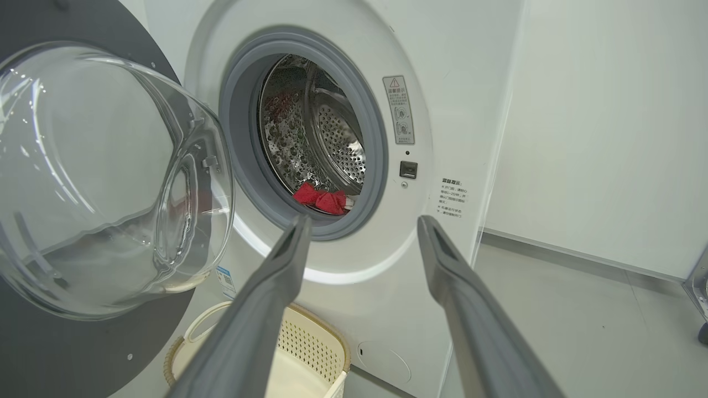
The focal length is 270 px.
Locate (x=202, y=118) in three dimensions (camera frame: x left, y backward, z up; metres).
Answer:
(0.177, -0.319, 0.093)

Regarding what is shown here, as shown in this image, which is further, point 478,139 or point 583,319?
point 583,319

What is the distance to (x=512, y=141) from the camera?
74.8 cm

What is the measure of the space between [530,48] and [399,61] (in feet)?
1.865

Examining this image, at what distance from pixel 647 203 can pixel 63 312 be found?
1.067 m

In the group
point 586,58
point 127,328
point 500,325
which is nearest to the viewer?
point 500,325

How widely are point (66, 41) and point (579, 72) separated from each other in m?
0.883

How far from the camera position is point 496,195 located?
0.829 metres

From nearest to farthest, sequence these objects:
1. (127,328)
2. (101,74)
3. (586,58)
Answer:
(101,74), (127,328), (586,58)

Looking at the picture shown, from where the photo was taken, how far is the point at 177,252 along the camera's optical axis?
0.259 m

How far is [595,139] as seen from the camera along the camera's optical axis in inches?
25.59

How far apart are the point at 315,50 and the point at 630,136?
2.488 feet

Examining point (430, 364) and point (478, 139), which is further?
point (430, 364)

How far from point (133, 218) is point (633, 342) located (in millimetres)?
955

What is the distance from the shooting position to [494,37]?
0.732 feet

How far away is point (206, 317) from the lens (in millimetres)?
484

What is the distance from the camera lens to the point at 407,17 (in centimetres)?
24.7

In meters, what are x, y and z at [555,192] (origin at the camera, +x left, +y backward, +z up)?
(-0.565, -0.746, 0.014)

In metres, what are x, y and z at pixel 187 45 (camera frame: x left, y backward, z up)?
(0.244, -0.394, 0.225)

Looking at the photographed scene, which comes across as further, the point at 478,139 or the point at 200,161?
the point at 200,161

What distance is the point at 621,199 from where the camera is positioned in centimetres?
67.3

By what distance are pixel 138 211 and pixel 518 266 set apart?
3.068 ft

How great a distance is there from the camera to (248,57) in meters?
0.374
